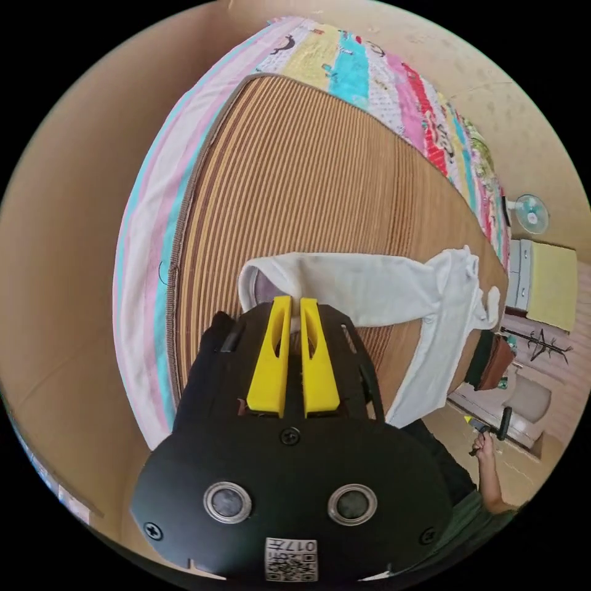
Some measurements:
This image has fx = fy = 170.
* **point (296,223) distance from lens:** 8 inches
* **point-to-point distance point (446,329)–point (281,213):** 20 inches
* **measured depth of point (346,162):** 8 inches
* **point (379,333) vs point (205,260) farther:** Point (379,333)
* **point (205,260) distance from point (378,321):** 11 inches
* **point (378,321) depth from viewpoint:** 11 inches
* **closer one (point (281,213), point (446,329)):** Point (281,213)
